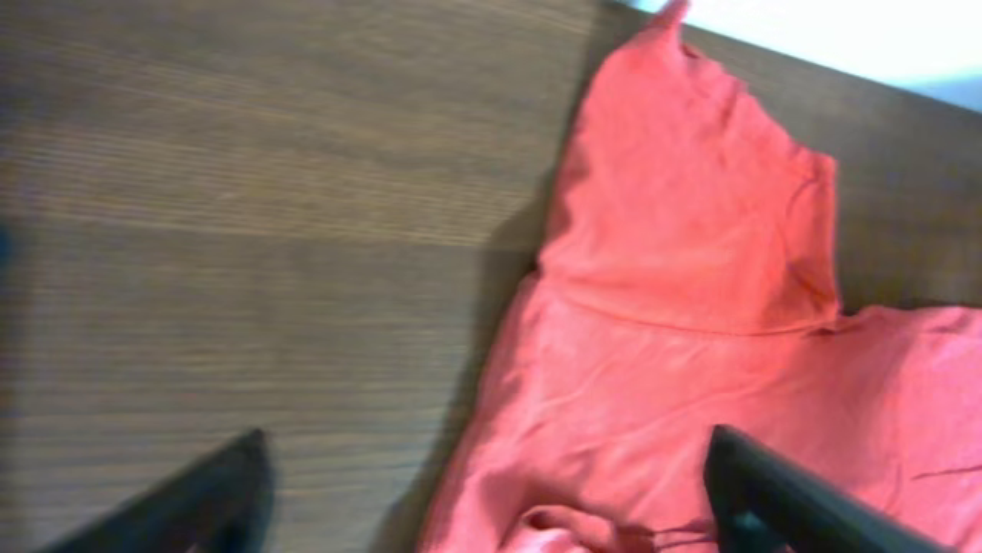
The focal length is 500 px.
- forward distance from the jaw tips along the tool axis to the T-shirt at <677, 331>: 6.5 inches
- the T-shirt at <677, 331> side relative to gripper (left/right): right
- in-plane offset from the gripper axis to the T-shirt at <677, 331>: right: 4.1 inches / down: 3.0 inches
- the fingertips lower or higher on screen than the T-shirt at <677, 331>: lower
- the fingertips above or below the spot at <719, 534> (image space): above
